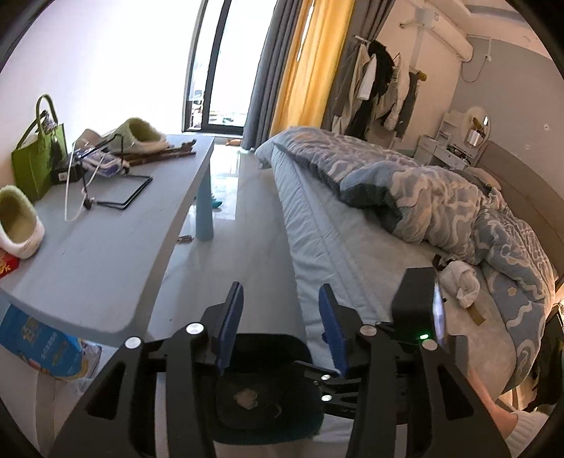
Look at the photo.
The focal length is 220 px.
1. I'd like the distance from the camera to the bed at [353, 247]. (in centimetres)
About 42.1 cm
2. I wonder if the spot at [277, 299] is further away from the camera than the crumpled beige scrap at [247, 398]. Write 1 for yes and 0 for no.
1
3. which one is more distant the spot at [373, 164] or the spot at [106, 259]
The spot at [373, 164]
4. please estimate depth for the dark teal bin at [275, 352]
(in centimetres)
About 43.6 cm
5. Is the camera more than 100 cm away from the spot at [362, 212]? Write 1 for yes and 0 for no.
0
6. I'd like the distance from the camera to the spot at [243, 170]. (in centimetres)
About 158.0 cm
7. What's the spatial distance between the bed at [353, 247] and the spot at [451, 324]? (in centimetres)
About 25.6 cm
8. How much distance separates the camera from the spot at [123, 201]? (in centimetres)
About 32.6 cm
